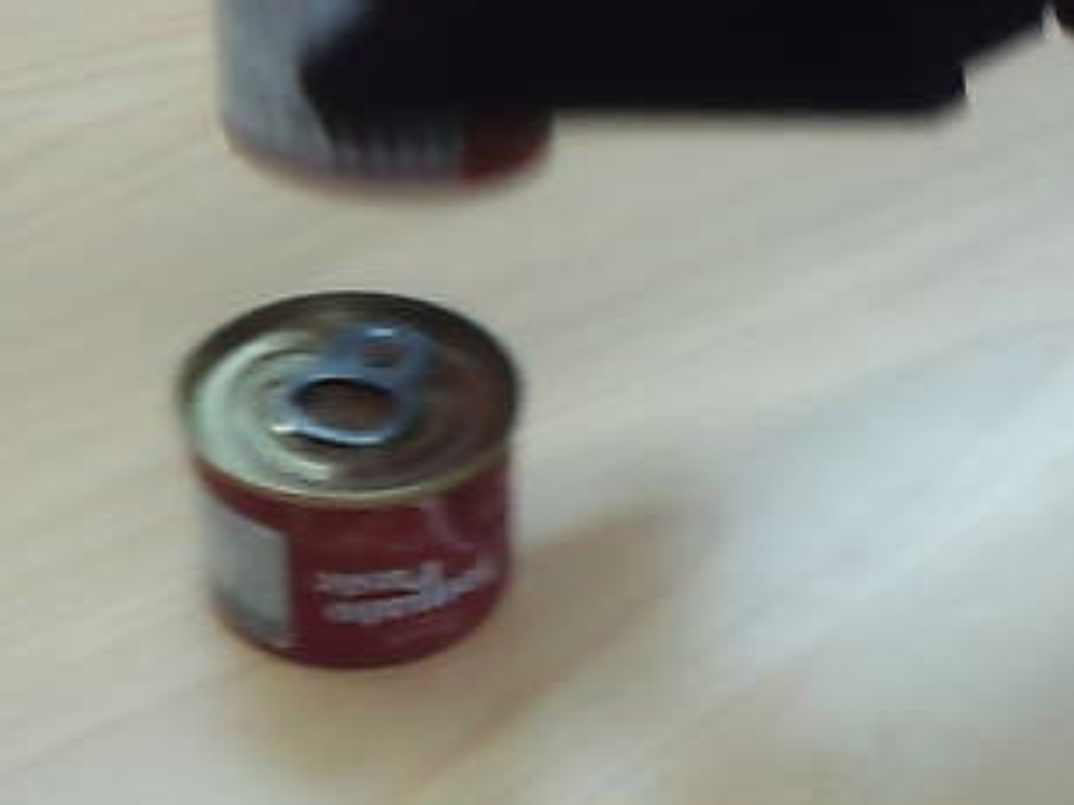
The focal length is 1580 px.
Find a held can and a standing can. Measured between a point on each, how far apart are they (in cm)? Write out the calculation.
Held can: pixel (267, 33), depth ≈ 22.6 cm
Standing can: pixel (351, 491), depth ≈ 23.5 cm
Difference across the image ≈ 6.5 cm
Depth difference = 23.5 - 22.6 = 0.9 cm
Total distance = sqrt(difference across the image^2 + depth difference^2) = sqrt(6.5^2 + 0.9^2) = 6.6 cm
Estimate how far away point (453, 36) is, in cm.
21.4
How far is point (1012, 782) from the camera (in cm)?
24.6
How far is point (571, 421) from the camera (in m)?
0.309
